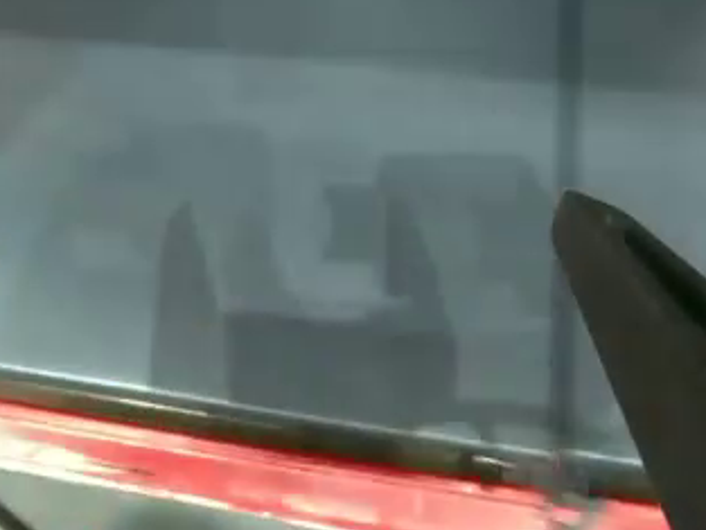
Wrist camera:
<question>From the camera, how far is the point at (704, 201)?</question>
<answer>That's 24.9 centimetres.</answer>
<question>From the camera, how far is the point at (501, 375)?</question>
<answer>That's 23.0 centimetres.</answer>
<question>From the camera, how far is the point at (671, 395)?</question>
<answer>That's 10.0 centimetres.</answer>
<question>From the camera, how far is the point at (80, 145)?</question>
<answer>That's 24.6 centimetres.</answer>
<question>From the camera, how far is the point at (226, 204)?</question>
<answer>That's 24.2 centimetres.</answer>
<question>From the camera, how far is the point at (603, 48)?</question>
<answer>That's 26.5 centimetres.</answer>
